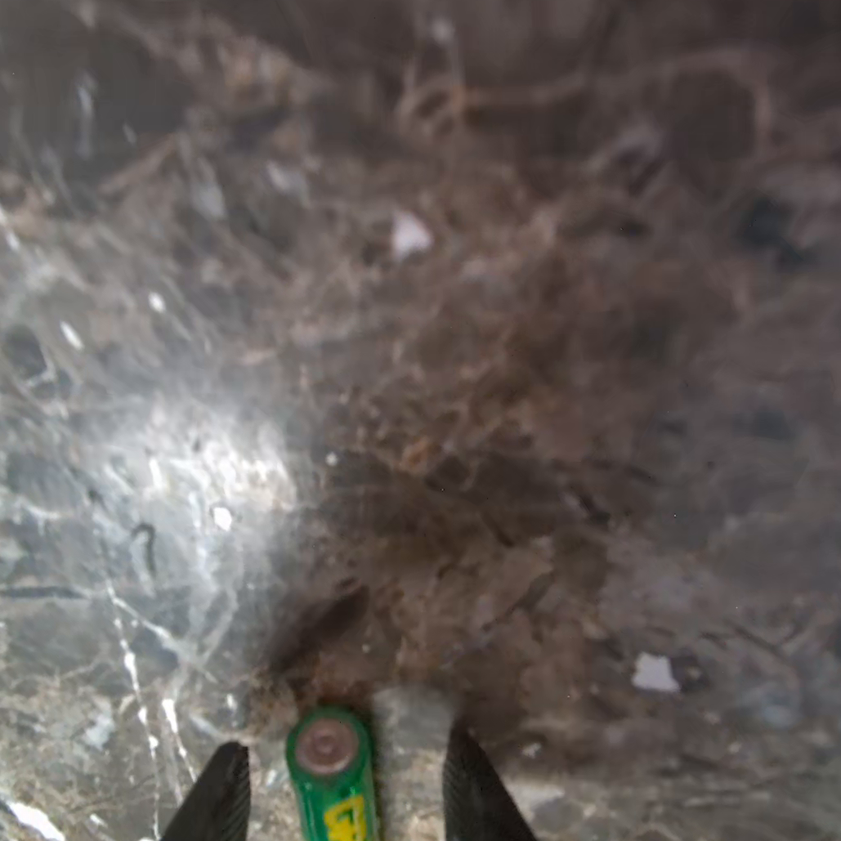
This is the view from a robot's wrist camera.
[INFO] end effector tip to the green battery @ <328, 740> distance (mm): 8
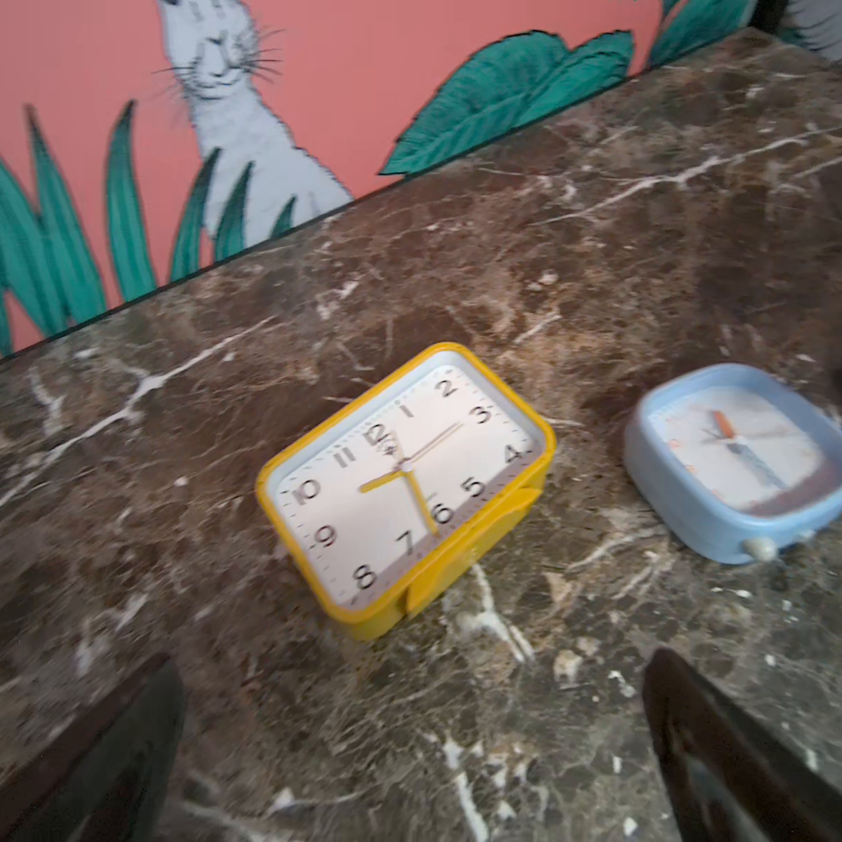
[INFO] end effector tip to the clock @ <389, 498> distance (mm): 160
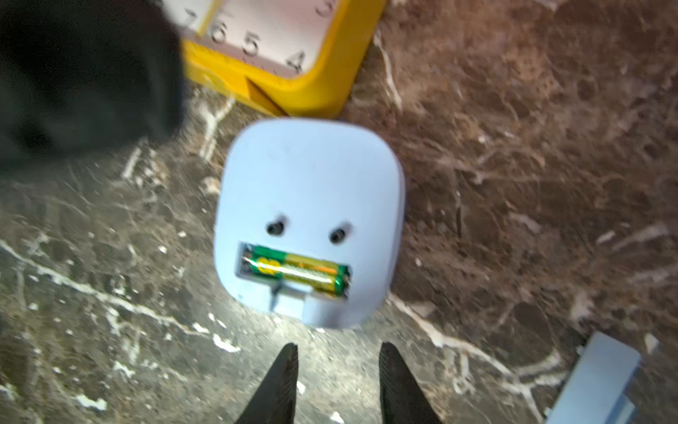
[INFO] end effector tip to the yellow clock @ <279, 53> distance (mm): 138
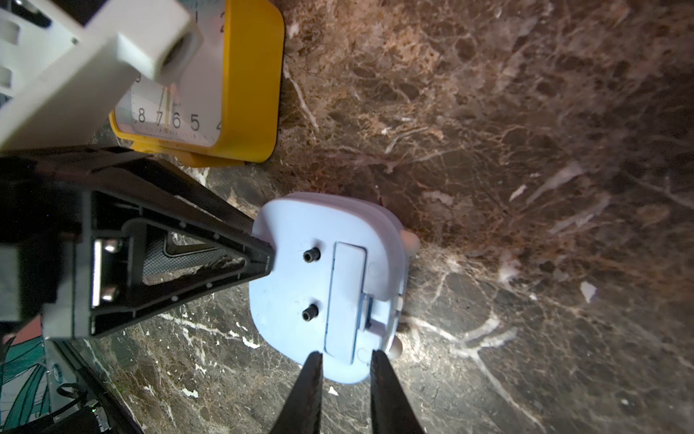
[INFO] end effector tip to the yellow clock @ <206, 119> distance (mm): 167
